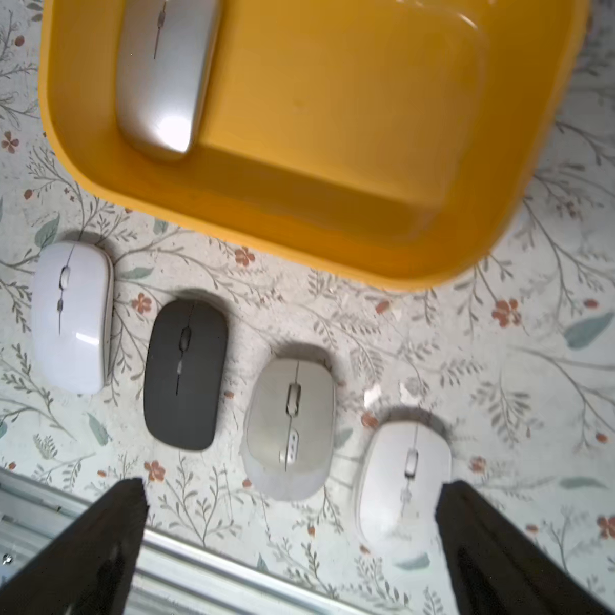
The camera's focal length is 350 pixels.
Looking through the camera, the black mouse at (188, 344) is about 24.5 cm away.
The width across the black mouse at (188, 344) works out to 5.6 cm.
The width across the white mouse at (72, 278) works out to 6.0 cm.
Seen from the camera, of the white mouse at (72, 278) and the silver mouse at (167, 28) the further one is the white mouse.
